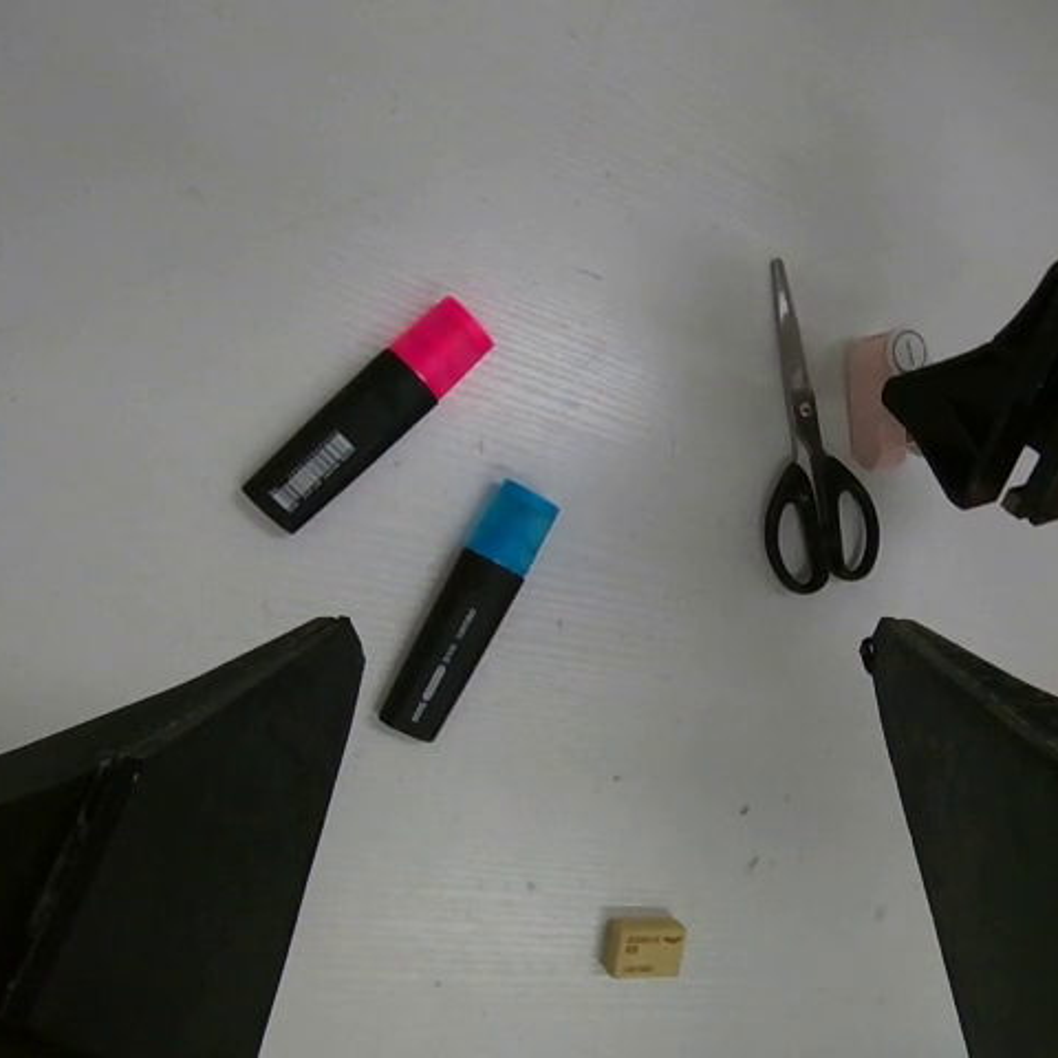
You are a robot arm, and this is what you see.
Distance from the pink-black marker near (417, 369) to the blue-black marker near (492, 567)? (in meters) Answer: About 0.079 meters, straight-line.
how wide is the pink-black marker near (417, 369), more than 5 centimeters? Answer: no
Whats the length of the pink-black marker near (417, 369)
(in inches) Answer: It's 4.0 inches long.
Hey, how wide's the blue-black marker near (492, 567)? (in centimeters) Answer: Somewhere near 2.4 centimeters.
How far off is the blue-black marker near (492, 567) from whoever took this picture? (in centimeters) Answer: About 33.1 centimeters.
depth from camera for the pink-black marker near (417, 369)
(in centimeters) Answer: It's roughly 31.6 centimeters from the lens.
